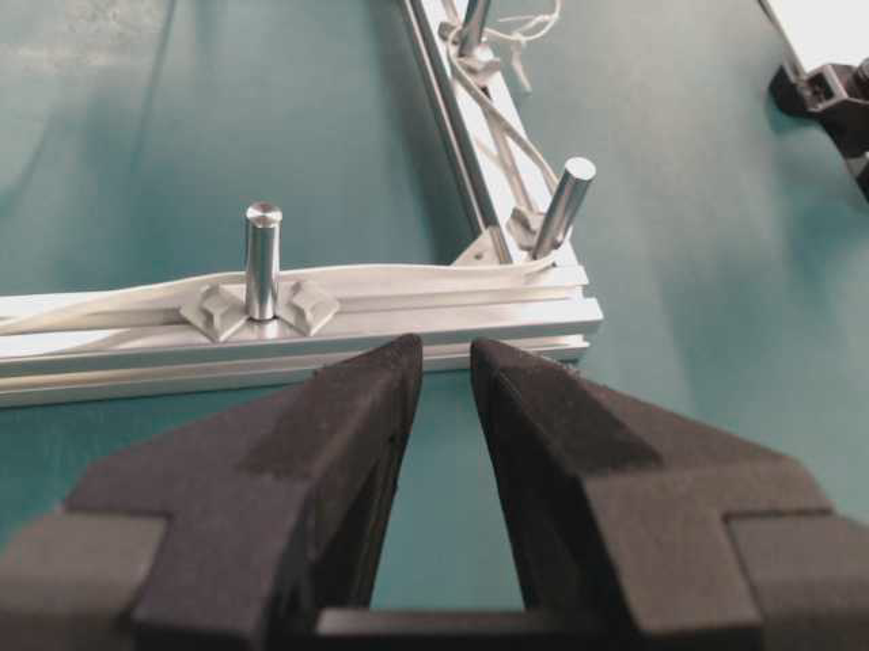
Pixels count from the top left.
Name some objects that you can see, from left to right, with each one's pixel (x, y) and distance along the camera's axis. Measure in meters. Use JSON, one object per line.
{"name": "white cable", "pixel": [56, 319], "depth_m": 0.317}
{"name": "aluminum profile frame", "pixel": [145, 347], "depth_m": 0.315}
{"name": "silver metal pin", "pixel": [264, 220], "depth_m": 0.291}
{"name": "silver metal pin", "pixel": [471, 34], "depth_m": 0.457}
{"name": "white cable", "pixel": [520, 140], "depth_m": 0.431}
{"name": "white cable", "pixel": [532, 27], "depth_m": 0.551}
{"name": "silver metal pin", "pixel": [579, 172], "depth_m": 0.337}
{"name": "black plastic part", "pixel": [845, 118], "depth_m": 0.529}

